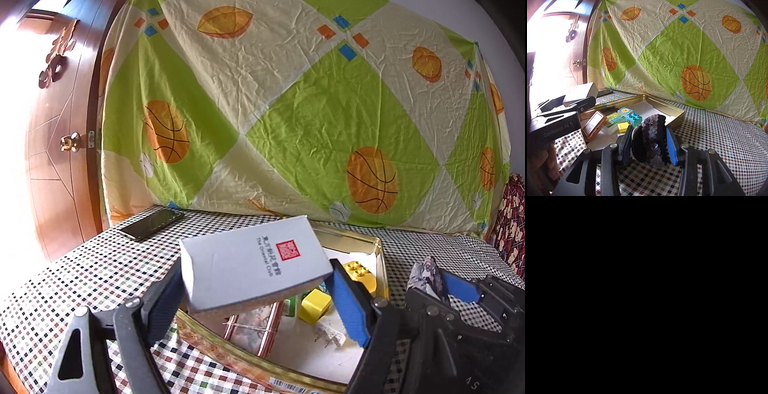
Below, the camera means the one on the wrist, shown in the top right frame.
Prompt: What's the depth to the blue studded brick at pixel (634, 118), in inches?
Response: about 9.0 inches

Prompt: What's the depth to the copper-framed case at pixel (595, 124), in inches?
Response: about 7.4 inches

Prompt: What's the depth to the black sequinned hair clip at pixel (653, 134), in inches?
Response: about 4.1 inches

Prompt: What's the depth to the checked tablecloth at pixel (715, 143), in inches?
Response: about 8.2 inches

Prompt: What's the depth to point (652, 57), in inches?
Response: about 15.7 inches

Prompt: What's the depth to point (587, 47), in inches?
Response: about 20.4 inches

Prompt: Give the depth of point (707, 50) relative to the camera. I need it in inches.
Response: about 11.5 inches

